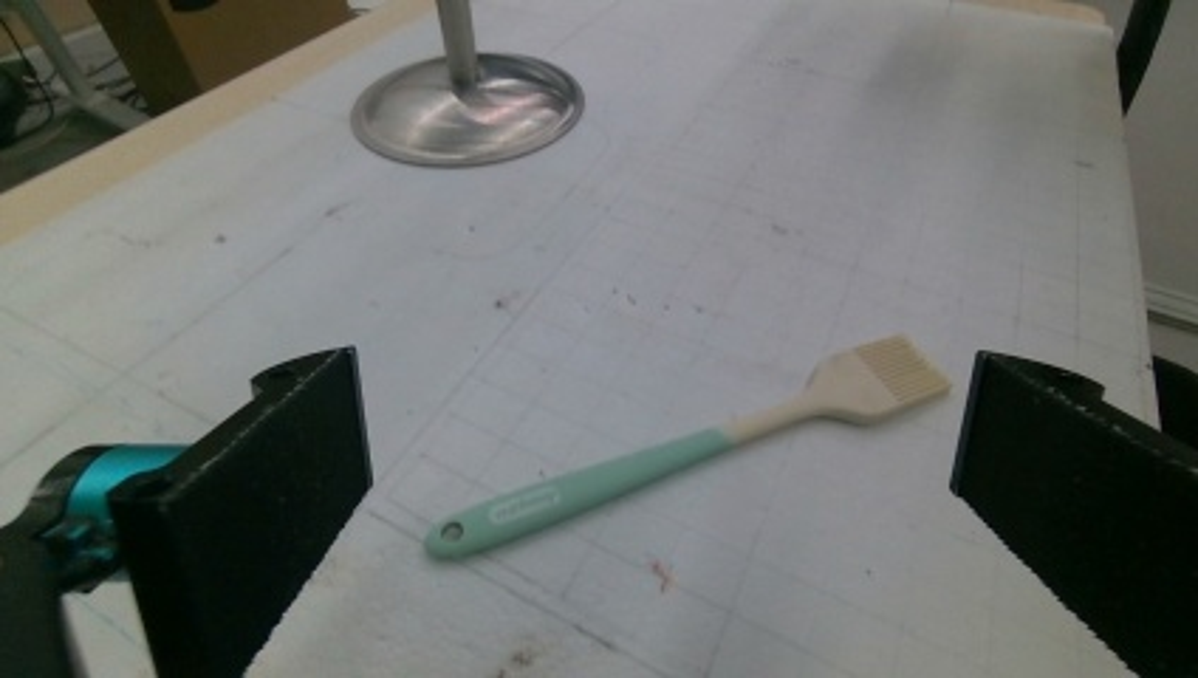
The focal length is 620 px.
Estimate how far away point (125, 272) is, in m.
0.29
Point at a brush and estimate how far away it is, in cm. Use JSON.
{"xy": [679, 464], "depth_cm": 21.9}
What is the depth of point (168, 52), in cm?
135.8
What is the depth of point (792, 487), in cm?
21.5
